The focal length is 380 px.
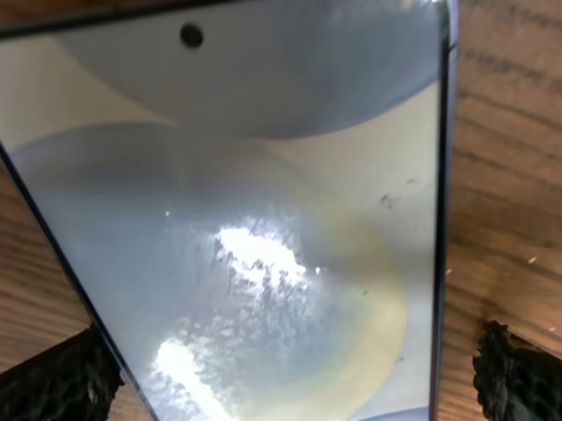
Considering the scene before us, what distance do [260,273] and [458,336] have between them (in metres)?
0.059

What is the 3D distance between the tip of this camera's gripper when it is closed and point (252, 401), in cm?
2.0

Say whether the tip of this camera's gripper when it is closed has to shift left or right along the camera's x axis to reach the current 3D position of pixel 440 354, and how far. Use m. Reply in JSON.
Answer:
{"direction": "right", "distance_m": 0.039}

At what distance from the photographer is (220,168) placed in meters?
0.067

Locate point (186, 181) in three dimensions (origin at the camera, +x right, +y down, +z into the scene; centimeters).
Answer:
(-1.7, -0.5, 6.9)

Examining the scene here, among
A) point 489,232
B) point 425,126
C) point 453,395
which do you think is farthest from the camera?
point 453,395

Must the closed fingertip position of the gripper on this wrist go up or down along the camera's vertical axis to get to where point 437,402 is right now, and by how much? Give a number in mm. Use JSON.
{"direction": "down", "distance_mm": 23}

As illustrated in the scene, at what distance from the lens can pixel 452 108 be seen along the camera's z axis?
70 mm

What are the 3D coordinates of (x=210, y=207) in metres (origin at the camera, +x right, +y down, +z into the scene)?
(-0.013, -0.001, 0.071)

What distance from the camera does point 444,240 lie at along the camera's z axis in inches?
3.25

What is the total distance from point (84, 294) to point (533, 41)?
0.100 m

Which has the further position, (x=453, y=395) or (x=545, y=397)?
(x=453, y=395)

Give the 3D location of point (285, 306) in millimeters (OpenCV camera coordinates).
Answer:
(1, 21, 83)

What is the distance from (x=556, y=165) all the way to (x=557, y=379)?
0.042 metres

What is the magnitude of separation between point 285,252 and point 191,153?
0.026 m

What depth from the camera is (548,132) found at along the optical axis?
0.071 metres

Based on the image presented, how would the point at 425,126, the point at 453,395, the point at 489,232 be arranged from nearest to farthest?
the point at 425,126
the point at 489,232
the point at 453,395

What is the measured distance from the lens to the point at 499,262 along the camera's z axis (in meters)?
0.087

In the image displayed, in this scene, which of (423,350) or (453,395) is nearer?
(423,350)

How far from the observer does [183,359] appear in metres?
0.091

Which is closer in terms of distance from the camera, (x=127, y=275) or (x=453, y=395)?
(x=127, y=275)

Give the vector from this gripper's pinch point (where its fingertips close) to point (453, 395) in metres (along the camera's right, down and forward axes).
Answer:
(0.047, 0.022, 0.016)

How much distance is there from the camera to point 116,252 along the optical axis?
76 millimetres

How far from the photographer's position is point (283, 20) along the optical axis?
56 millimetres

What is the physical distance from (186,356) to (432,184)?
6.7cm

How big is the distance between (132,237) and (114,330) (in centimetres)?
2.7

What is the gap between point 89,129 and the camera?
0.065m
